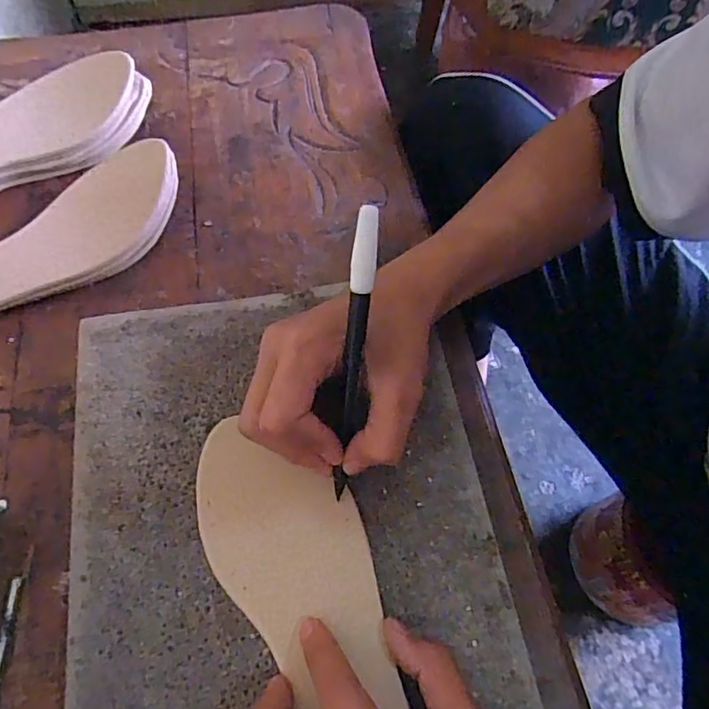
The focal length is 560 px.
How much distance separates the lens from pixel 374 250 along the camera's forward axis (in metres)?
0.245

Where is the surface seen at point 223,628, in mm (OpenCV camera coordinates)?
(-64, 133, 271)

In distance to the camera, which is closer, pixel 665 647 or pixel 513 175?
pixel 513 175

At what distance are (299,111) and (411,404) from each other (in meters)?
0.326

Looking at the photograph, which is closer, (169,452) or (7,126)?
(169,452)

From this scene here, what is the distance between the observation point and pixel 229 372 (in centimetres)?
33.8

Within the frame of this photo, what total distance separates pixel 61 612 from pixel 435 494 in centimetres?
20.5

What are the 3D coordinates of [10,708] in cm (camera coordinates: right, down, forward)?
(-16.5, 16.9, 26.6)

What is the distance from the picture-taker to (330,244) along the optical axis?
41.0 centimetres

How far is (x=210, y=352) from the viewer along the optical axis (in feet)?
1.132

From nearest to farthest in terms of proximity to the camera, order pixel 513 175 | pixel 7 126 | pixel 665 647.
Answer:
pixel 513 175 → pixel 7 126 → pixel 665 647

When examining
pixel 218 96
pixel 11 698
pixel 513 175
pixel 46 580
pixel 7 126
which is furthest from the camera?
pixel 218 96

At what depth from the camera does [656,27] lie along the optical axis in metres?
0.688

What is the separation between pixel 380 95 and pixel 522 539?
15.03 inches

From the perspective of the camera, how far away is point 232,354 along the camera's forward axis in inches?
13.58

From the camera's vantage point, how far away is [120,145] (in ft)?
1.432

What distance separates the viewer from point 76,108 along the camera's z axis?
42.6 centimetres

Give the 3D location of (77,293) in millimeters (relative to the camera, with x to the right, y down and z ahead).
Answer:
(-190, -42, 383)

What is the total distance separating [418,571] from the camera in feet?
0.937

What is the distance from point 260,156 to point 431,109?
0.486ft

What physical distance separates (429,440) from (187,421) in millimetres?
140

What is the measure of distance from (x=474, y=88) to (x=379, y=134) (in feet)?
0.281

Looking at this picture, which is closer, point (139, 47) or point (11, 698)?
point (11, 698)
